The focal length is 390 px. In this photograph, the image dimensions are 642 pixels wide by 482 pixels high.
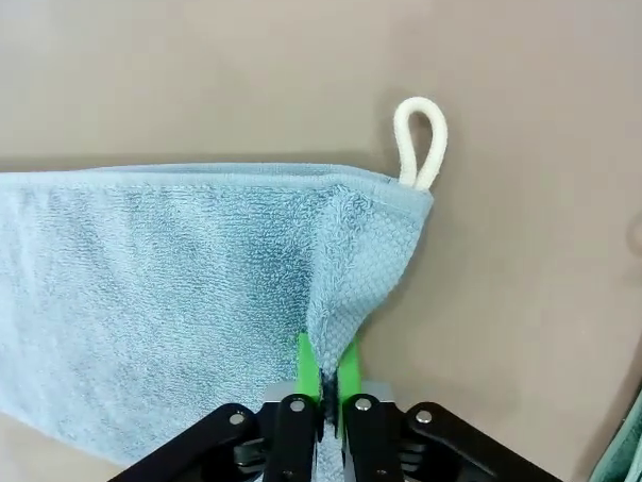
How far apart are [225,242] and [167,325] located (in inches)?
2.02

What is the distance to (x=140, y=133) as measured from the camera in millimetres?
146

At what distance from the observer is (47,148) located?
153 mm

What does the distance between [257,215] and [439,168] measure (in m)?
0.069

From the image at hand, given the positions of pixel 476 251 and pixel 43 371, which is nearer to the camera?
pixel 476 251

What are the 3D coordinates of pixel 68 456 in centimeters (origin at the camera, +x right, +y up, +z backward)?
(-19.1, -16.2, -21.4)

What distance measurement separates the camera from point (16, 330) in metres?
0.180

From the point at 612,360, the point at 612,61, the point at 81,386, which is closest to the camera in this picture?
the point at 612,61

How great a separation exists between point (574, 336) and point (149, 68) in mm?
218

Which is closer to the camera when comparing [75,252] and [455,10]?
[455,10]

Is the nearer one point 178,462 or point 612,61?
point 178,462

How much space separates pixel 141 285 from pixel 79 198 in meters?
0.051

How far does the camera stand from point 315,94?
0.441 ft

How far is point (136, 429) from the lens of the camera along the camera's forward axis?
0.597ft

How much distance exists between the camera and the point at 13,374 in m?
0.192

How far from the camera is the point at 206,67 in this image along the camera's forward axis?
0.447ft

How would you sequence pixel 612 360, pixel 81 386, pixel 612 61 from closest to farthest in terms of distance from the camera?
pixel 612 61 → pixel 612 360 → pixel 81 386

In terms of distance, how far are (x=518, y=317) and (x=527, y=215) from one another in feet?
0.142

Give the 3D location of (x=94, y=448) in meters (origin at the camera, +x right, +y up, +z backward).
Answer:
(-0.148, -0.134, -0.194)

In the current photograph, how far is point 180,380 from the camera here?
0.552 feet

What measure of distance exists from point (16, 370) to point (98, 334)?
3.97 inches

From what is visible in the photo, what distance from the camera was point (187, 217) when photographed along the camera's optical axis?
0.147 metres

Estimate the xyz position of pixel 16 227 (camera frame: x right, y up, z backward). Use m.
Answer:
(-0.164, 0.008, -0.163)
